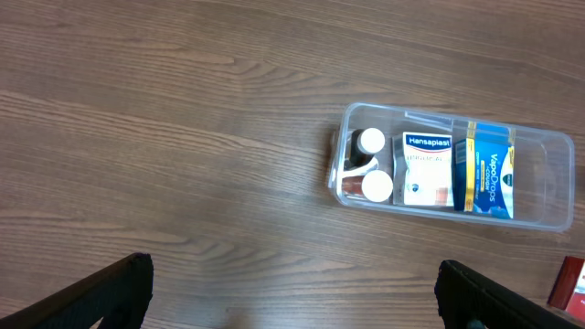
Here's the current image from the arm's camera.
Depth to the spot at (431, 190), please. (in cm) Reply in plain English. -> From the lens, the spot at (431, 190) is about 42.9 centimeters away.
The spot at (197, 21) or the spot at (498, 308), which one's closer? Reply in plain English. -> From the camera's viewpoint, the closer of the spot at (498, 308) and the spot at (197, 21) is the spot at (498, 308).
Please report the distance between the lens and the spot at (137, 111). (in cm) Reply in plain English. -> Measured from the camera, the spot at (137, 111) is 44.6 centimeters away.
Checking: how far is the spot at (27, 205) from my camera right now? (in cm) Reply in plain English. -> The estimated depth of the spot at (27, 205) from the camera is 41.9 centimeters.
